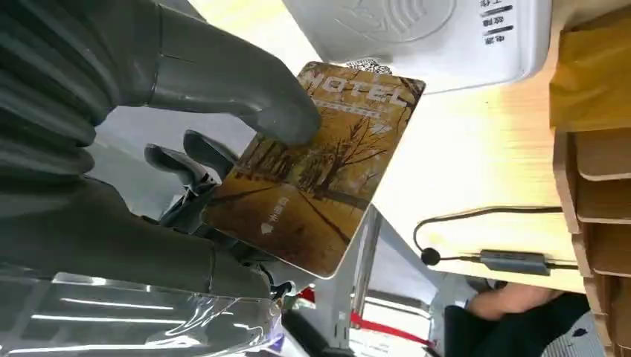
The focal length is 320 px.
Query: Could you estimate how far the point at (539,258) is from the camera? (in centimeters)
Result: 37.6 cm.
